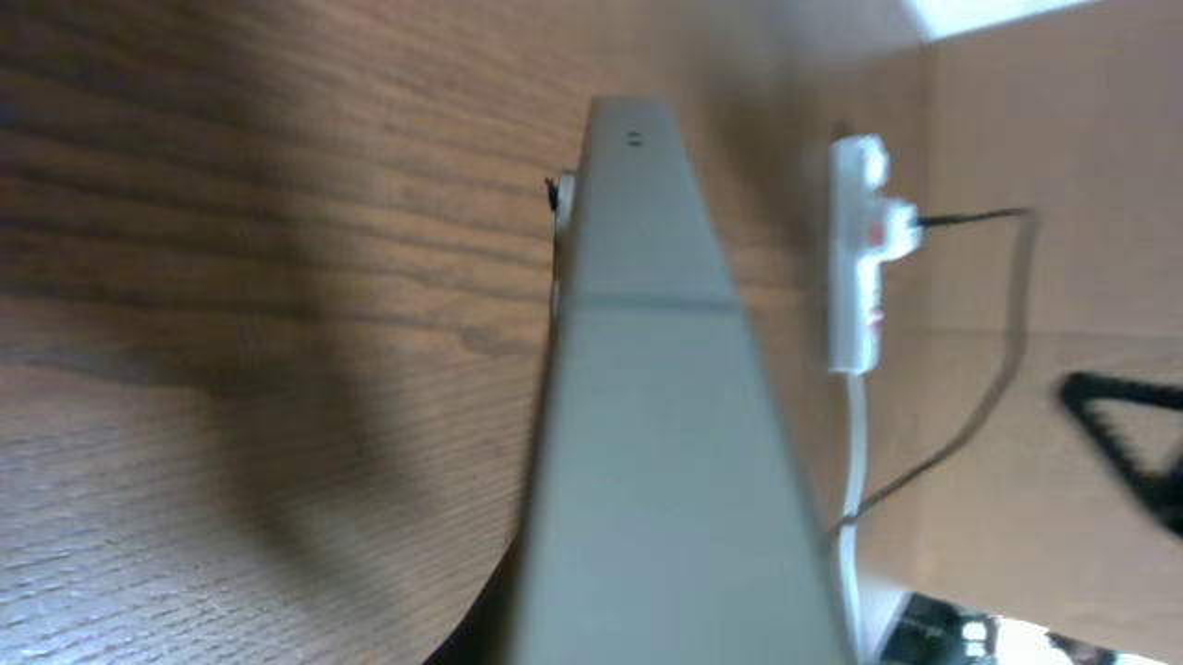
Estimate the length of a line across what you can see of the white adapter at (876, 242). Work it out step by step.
Real size ~ 20.2 cm
Endpoints: (876, 137), (876, 361)
Size in the image = 361 - 137 = 224 px
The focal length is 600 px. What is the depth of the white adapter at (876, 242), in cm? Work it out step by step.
Distance = focal length * real size / size in the image = 600 * 20.2 / 224 = 54.1 cm
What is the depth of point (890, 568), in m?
0.770
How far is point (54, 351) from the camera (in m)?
0.128
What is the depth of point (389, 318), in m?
0.191
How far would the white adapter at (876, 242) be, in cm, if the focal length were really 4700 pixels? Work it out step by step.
Distance = focal length * real size / size in the image = 4700 * 20.2 / 224 = 423.8 cm
